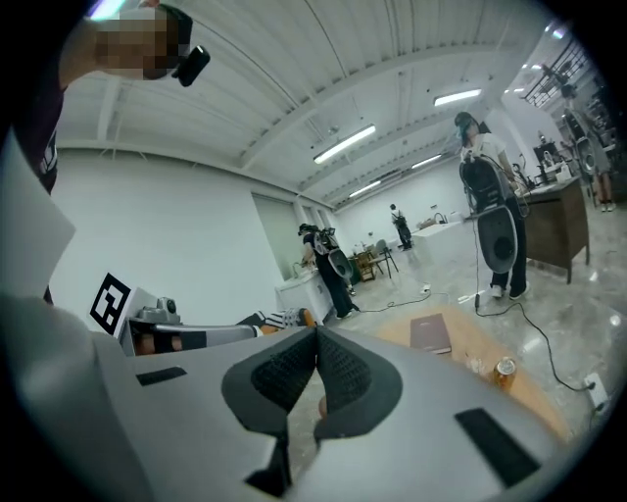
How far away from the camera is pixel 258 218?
2.35 metres

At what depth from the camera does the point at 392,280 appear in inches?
107.82

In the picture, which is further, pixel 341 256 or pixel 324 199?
pixel 324 199

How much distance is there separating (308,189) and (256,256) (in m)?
2.57

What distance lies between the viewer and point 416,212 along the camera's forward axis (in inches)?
184.06

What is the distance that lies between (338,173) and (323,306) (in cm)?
349.5

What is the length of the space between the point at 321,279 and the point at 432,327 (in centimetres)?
193.3

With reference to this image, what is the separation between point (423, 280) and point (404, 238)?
109.63 inches

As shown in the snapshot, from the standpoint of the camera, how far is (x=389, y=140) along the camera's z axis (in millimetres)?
2762

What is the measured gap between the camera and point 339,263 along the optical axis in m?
2.24

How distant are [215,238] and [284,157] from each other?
197.1 centimetres

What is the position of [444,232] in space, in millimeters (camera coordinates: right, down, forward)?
(2381, -361, 2245)

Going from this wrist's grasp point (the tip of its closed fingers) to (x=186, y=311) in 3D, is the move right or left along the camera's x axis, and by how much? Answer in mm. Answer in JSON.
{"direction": "left", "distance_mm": 1194}

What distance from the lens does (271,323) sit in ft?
5.16

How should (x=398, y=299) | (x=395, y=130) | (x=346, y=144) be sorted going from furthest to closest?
(x=395, y=130) > (x=346, y=144) > (x=398, y=299)

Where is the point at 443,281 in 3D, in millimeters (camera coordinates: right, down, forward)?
(1831, 432, 1733)

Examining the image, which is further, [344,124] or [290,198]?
[290,198]

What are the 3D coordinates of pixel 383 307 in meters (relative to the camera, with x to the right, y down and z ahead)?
(0.954, 0.793, 1.940)

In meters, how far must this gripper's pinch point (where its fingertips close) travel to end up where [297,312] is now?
1.48

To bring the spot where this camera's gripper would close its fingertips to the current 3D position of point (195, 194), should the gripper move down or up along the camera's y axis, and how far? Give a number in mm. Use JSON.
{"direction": "up", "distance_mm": 771}

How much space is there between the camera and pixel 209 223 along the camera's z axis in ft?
5.09

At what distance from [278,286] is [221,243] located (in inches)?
39.45

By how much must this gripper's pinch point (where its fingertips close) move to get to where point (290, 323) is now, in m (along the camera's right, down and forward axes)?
(-0.271, 0.692, 1.340)

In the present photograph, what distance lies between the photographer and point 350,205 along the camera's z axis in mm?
5168

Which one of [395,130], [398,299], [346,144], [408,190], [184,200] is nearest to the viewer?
[184,200]

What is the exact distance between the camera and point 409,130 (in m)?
2.51

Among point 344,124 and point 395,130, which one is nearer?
point 344,124
